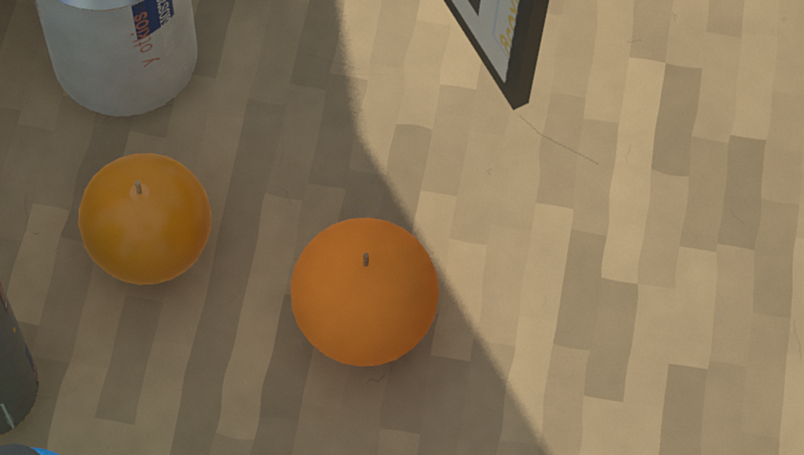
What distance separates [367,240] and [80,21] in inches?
6.57

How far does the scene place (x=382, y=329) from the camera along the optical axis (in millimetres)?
832

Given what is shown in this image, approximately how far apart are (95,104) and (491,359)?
236 mm

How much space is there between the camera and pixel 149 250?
0.850 m

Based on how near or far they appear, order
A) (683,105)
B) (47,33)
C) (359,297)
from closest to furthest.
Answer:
(359,297) → (47,33) → (683,105)

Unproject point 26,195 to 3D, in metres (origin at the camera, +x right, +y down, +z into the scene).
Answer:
(-0.187, -0.016, 0.912)

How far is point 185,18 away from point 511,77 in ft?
0.605

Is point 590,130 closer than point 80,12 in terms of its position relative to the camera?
No

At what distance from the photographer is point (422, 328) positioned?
84.8 centimetres

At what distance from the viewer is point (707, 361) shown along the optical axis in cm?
88.7

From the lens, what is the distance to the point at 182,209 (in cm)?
85.4

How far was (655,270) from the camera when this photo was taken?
0.907 m

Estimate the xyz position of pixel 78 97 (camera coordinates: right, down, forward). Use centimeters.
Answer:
(-16.3, -6.5, 92.3)

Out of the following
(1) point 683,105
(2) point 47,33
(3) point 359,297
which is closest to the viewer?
(3) point 359,297

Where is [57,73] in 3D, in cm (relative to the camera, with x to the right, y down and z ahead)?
(-17.3, -7.8, 92.4)

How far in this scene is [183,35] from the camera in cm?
89.9

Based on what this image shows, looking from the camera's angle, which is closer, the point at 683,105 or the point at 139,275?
the point at 139,275

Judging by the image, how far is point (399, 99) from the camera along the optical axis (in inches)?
37.11

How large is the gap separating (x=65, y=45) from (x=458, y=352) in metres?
0.238

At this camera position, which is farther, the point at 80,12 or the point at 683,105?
the point at 683,105

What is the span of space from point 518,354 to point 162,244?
17.9 cm

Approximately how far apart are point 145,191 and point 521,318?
19.2 centimetres

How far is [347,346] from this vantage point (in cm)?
83.8
